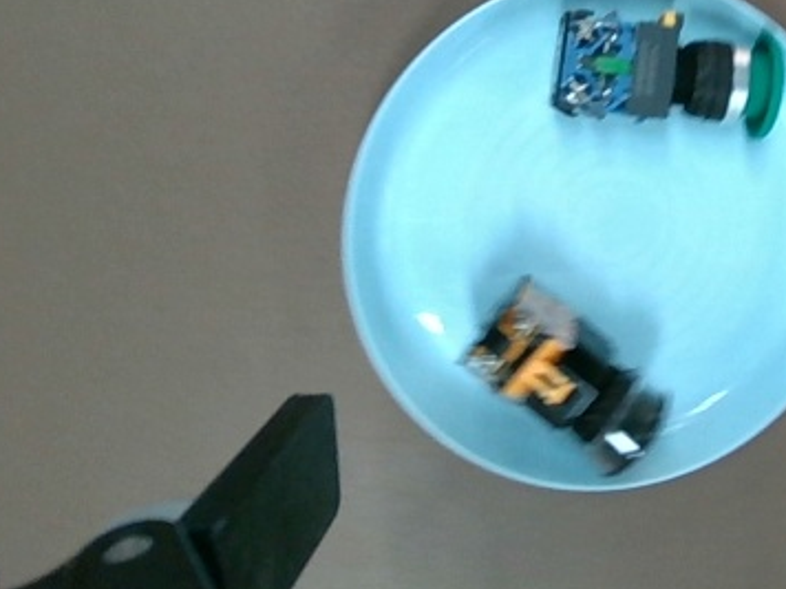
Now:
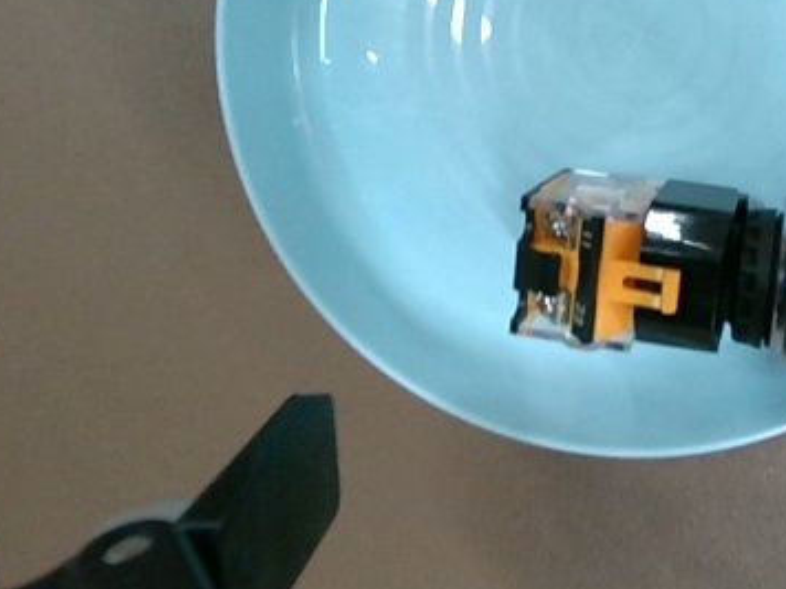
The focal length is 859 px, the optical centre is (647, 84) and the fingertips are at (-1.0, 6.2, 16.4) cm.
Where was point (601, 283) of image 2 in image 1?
[524, 367]
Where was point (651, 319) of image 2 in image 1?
[537, 399]
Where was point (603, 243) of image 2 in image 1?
[540, 348]
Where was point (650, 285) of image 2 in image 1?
[550, 383]
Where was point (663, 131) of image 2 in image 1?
[589, 282]
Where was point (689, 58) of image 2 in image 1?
[631, 251]
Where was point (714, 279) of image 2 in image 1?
[588, 400]
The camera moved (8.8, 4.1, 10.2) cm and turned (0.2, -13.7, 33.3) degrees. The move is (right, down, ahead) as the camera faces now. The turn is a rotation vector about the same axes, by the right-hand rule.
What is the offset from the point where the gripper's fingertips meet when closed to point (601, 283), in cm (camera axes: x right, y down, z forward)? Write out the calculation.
In image 1: (524, 367)
Lens distortion: small
With the camera's turn undone = (524, 367) rotated by (-0.2, 13.7, -33.3) degrees = (899, 338)
Shift in x = 899 − 601 = 298 px
Pixels from centre = 899 − 647 = 252 px
Depth = (focal length × move right − pixels from centre × move ahead) ÷ shift = (859 × 8.8 − 252 × 10.2) ÷ 298 = (7559.2 − 2570.4) ÷ 298 = 4988.8 ÷ 298 = 16.7 cm
Right of the camera = (x − centre x) × depth ÷ focal length = (601 − 647) × 16.7 ÷ 859 = -0.9 cm
Down from the camera = (y − centre y) × depth ÷ focal length = (283 − 84) × 16.7 ÷ 859 = 3.9 cm
From the fingertips = (right, down, depth) − fingertips = (-0.9, 3.9, 16.7) − (-1.0, 6.2, 16.4) = (0.1, -2.3, 0.3) cm
If I closed now, would that point be between the fingertips? no
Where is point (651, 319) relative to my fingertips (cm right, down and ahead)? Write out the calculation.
In image 1: (537, 399)
Lens distortion: small
With the camera's turn undone = (537, 399) rotated by (-0.2, 13.7, -33.3) degrees = (929, 359)
Shift in x = 929 − 651 = 278 px
Pixels from centre = 929 − 647 = 282 px
Depth = (focal length × move right − pixels from centre × move ahead) ÷ shift = (859 × 8.8 − 282 × 10.2) ÷ 278 = (7559.2 − 2876.4) ÷ 278 = 4682.8 ÷ 278 = 16.8 cm
Right of the camera = (x − centre x) × depth ÷ focal length = (651 − 647) × 16.8 ÷ 859 = 0.1 cm
Down from the camera = (y − centre y) × depth ÷ focal length = (319 − 84) × 16.8 ÷ 859 = 4.6 cm
From the fingertips = (right, down, depth) − fingertips = (0.1, 4.6, 16.8) − (-1.0, 6.2, 16.4) = (1.1, -1.6, 0.4) cm
If I closed now, would that point be between the fingertips? maybe
